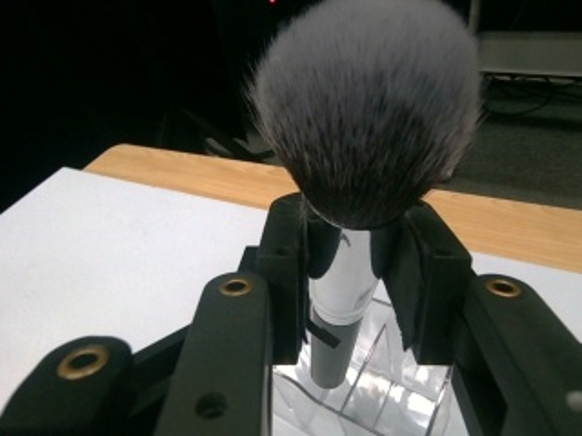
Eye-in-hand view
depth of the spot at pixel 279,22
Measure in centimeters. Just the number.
148.2
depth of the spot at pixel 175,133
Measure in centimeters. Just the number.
162.2
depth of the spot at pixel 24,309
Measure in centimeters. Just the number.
42.8
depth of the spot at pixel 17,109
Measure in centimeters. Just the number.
114.8
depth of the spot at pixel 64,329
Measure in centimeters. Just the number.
39.5
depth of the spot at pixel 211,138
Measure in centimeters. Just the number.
168.7
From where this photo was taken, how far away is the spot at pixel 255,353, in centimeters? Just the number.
5.6
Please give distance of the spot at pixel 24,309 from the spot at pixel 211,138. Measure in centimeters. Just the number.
133.1
